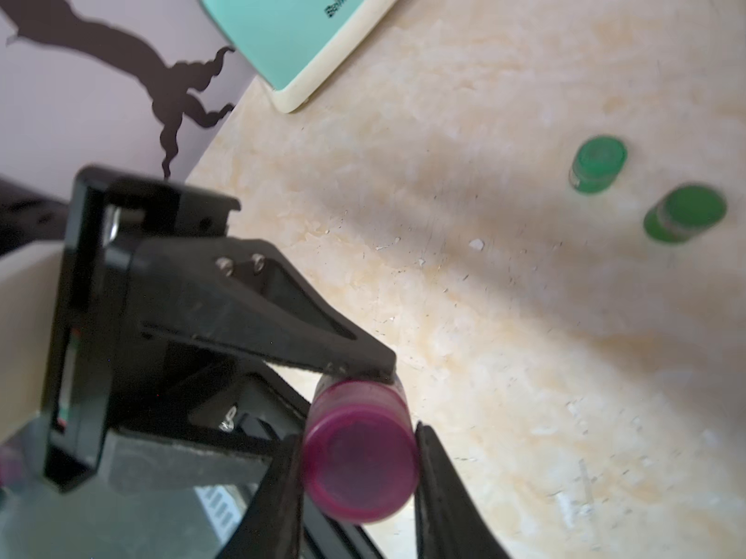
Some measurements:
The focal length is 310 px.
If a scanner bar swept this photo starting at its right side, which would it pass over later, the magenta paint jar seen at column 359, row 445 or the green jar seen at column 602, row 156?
the magenta paint jar
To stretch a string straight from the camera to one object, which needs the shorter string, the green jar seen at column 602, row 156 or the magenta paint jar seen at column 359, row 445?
the magenta paint jar
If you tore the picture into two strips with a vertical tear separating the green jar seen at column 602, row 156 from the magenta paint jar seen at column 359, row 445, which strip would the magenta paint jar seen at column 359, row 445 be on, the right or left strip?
left
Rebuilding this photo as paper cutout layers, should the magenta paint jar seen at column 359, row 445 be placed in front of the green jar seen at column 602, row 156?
yes
